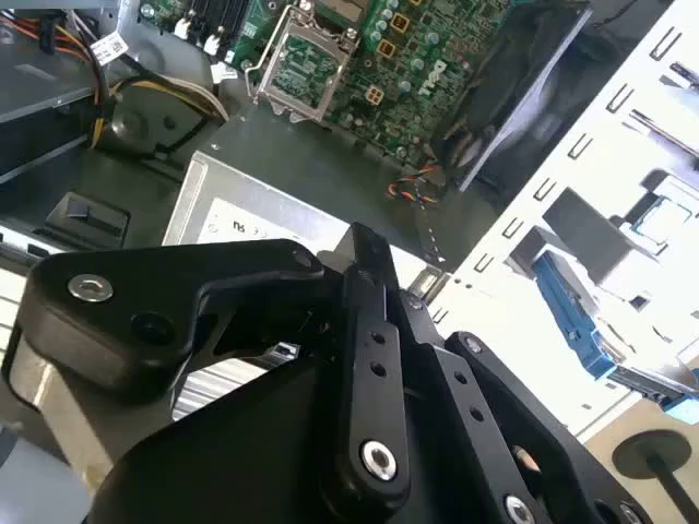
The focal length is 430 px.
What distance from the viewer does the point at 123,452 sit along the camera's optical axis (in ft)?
0.200

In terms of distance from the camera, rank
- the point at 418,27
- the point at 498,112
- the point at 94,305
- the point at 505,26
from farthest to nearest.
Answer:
the point at 418,27 → the point at 505,26 → the point at 498,112 → the point at 94,305

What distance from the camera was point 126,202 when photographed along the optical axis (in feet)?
1.027

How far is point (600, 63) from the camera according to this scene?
18.0 centimetres

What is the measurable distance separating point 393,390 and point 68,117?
291 millimetres

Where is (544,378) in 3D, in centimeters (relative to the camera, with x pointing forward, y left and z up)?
(49.5, -22.6, -13.5)

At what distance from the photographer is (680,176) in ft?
1.171

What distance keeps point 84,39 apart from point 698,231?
0.513 m

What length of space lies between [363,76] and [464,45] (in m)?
0.075

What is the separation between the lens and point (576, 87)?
186mm

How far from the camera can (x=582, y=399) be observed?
51.3 cm

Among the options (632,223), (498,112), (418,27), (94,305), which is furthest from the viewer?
(632,223)

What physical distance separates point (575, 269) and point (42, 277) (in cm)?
39.2

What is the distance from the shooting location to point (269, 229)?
0.728 feet

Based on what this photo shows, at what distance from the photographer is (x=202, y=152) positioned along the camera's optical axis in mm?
202

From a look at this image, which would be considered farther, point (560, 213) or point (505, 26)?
point (560, 213)

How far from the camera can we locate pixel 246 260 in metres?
0.099

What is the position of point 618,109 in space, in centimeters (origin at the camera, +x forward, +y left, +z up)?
(17.4, -11.0, 6.2)

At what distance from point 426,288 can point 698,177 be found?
290 millimetres

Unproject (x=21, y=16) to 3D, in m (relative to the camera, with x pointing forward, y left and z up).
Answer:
(0.280, 0.214, 0.160)

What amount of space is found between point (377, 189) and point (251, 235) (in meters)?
0.097

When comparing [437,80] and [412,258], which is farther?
[437,80]

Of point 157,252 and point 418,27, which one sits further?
point 418,27
